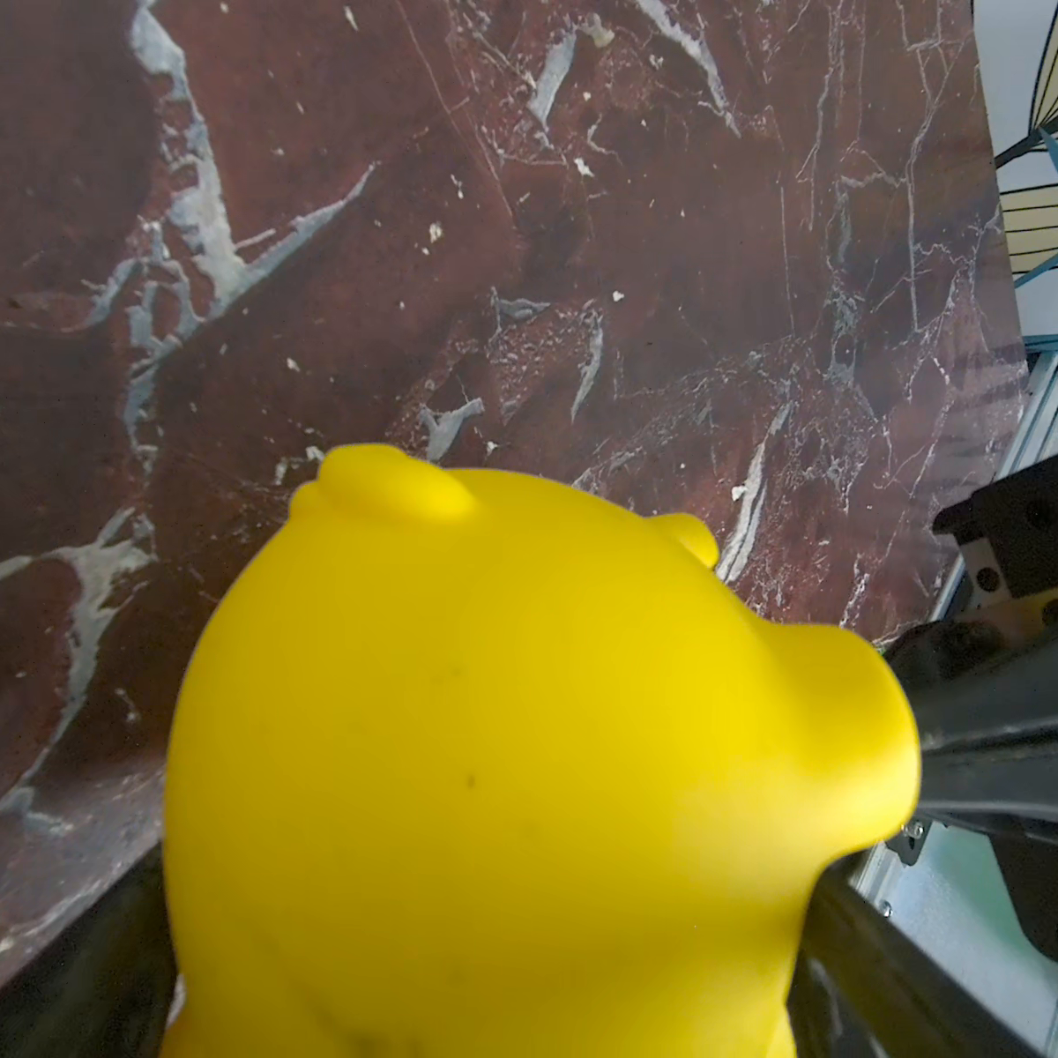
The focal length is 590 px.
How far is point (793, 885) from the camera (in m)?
0.075
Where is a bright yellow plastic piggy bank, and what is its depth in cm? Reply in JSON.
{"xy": [524, 780], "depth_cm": 6.8}
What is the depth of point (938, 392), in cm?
37.3
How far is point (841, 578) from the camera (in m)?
0.315
